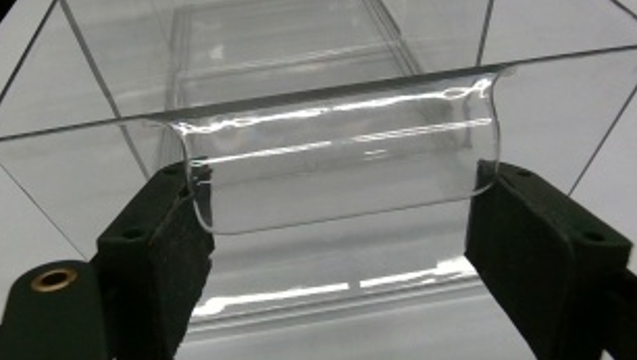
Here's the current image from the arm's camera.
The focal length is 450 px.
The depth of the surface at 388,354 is 15.9 centimetres.
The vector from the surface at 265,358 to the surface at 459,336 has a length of 6.8 centimetres.
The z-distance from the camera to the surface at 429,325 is 16.5 centimetres.
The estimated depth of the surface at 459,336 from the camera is 16.2 centimetres.
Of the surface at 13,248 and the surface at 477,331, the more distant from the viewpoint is the surface at 13,248.
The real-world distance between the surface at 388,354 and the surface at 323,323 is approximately 2.5 centimetres.
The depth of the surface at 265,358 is 16.0 centimetres.
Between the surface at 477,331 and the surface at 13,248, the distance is 19.9 centimetres.
